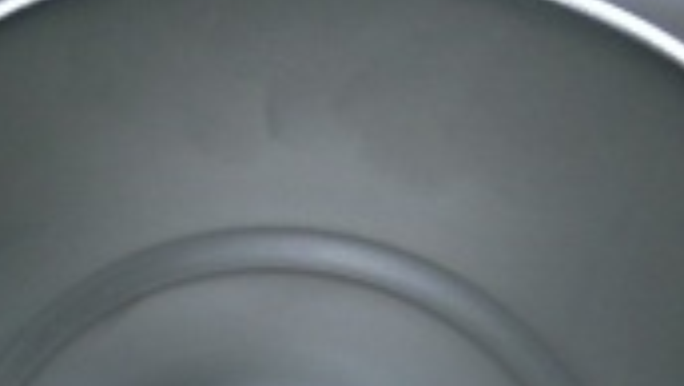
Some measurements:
Depth reading at point (165,33) (millimeters)? No need to be exact. 88 mm.
what depth is point (220,376) at
Measure in millimeters. No need to be exact. 113 mm.
Estimate how far from the lens point (105,157) is. Measure in millimeters. No need to be exact. 91 mm.
If I'm looking through this camera, how far away is point (586,13) (millimeters)? No need to be exact. 85 mm.
